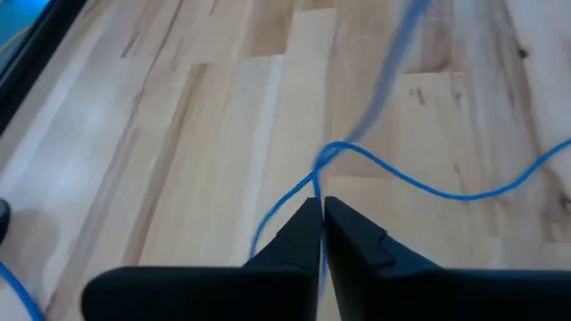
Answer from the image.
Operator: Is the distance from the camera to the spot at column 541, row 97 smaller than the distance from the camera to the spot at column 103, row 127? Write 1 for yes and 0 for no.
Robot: 1
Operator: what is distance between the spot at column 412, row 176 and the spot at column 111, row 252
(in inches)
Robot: Approx. 8.0 in
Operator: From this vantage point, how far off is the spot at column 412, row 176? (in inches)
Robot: Approx. 6.8 in
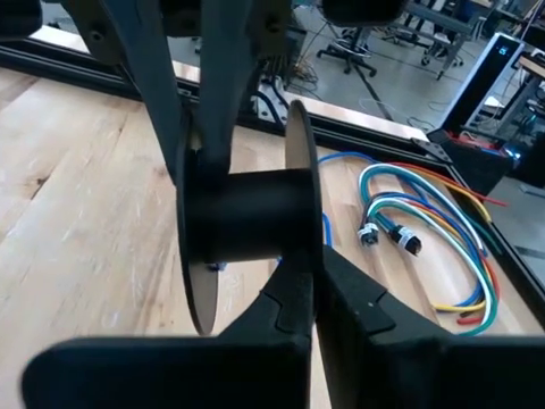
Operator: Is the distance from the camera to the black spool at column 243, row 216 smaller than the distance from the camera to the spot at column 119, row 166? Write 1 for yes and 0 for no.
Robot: 1
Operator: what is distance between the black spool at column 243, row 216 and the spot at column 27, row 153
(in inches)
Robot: Approx. 14.0 in
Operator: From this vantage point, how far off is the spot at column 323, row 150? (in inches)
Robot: Approx. 22.4 in
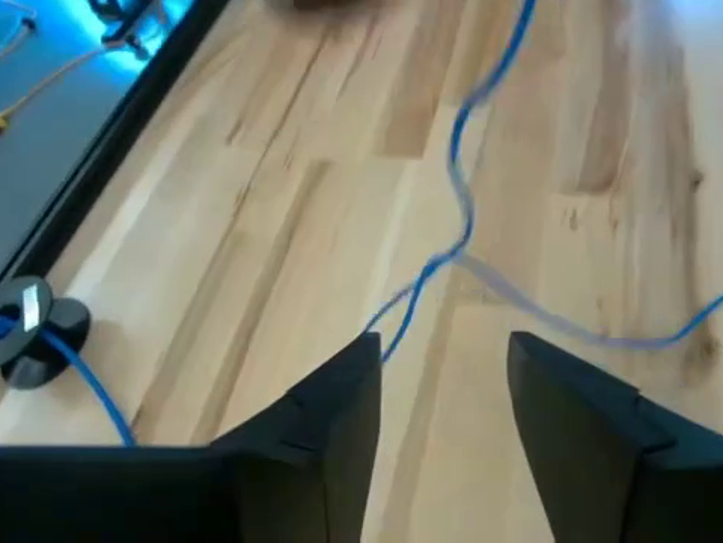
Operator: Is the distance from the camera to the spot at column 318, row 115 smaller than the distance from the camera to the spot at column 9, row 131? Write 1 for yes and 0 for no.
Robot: 1
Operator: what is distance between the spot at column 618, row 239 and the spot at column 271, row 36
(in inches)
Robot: Approx. 15.0 in
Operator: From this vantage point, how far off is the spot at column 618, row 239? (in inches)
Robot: Approx. 10.4 in
